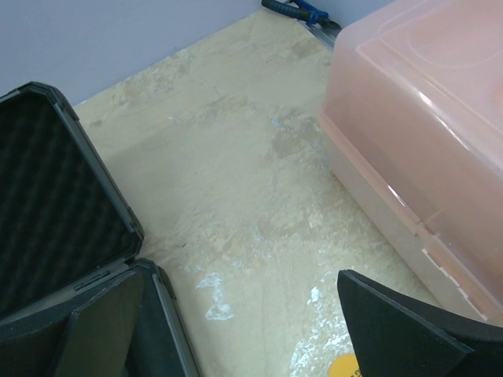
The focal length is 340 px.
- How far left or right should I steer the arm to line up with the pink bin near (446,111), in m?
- 0.138 m right
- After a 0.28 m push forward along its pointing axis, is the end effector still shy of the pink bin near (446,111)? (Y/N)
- N
